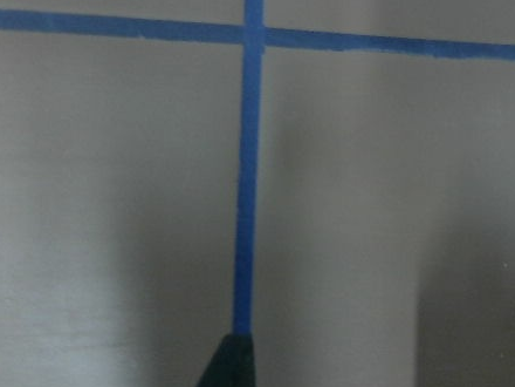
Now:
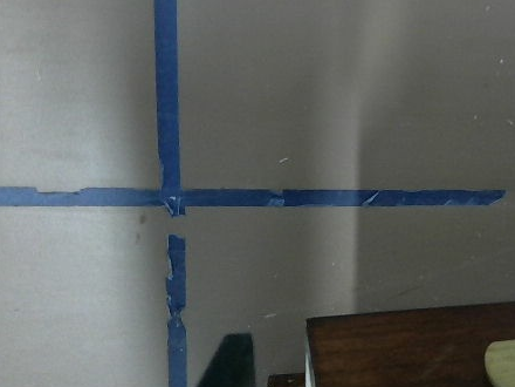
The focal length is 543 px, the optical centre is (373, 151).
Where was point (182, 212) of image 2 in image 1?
out of view
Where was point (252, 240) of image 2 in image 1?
out of view
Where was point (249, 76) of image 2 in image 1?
[309, 343]
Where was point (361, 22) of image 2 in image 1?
[401, 288]
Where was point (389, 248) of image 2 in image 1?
out of view
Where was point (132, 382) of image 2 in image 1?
out of view
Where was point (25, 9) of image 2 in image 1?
[124, 310]
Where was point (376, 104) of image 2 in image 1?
[416, 354]
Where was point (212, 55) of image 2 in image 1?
[277, 330]
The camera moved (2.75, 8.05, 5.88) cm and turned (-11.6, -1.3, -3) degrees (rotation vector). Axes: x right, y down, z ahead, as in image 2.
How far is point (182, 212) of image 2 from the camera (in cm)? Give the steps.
In image 1: out of view, so can't triangulate
Depth ~ 28.2 cm
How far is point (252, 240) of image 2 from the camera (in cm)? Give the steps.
In image 1: out of view, so can't triangulate
Depth ~ 29.5 cm
